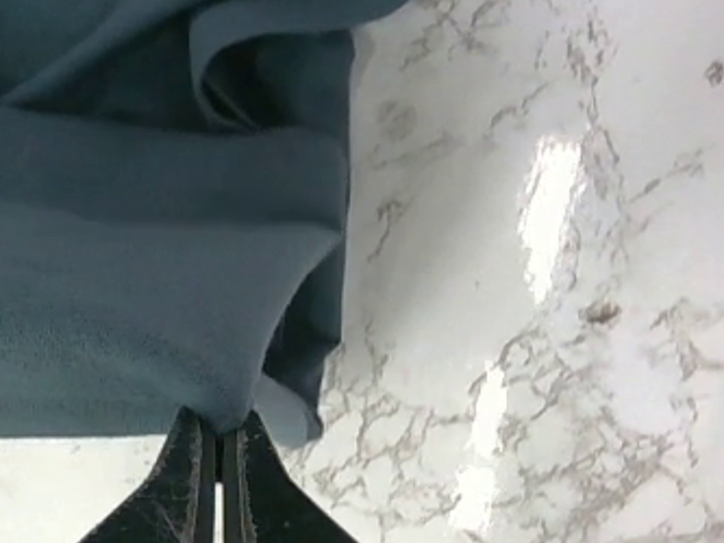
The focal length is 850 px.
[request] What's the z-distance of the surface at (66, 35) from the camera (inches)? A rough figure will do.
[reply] Approximately 11in.
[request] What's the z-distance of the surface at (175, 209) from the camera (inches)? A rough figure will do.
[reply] Approximately 10in.
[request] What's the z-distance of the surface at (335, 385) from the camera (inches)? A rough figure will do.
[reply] Approximately 13in.
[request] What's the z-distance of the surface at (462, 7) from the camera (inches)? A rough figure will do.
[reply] Approximately 11in.
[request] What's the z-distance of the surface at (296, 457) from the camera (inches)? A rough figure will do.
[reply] Approximately 13in.
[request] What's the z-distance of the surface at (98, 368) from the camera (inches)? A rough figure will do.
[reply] Approximately 6in.
